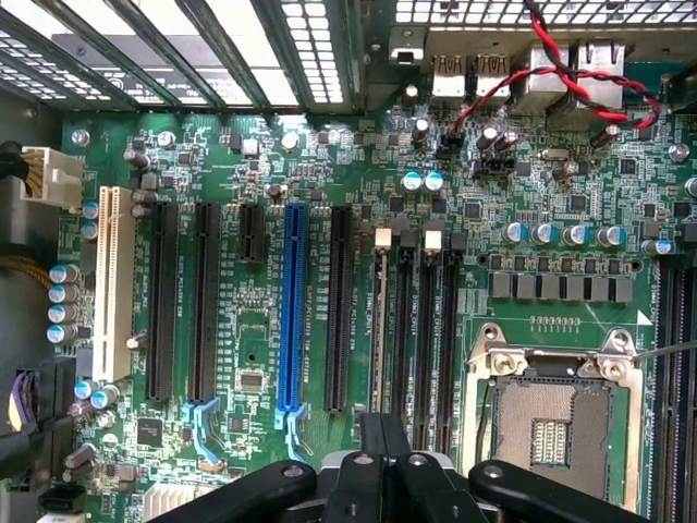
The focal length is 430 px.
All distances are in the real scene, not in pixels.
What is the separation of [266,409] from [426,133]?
5.66 inches

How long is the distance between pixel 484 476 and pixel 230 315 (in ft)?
0.443

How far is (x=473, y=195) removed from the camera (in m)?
0.192

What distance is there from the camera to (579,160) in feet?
0.618

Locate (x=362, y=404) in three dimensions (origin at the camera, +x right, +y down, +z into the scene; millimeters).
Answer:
(7, 63, 194)

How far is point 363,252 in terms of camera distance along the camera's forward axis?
19.4 cm

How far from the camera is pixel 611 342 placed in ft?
0.614

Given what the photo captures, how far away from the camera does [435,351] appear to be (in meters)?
0.192

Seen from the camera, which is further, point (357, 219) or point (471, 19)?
point (357, 219)

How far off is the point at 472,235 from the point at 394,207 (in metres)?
0.037

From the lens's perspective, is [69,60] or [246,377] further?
[246,377]

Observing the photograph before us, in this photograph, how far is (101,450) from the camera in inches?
7.93

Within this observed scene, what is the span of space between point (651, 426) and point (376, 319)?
0.130 meters

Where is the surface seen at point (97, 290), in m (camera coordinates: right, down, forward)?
(-0.110, 0.010, 0.186)

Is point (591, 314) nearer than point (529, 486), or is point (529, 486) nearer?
point (529, 486)

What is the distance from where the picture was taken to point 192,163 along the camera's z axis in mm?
199

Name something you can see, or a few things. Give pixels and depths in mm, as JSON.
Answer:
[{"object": "CPU socket", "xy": [550, 418], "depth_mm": 188}, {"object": "ram", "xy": [380, 328], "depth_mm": 187}]

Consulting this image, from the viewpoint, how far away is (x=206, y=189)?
199 millimetres
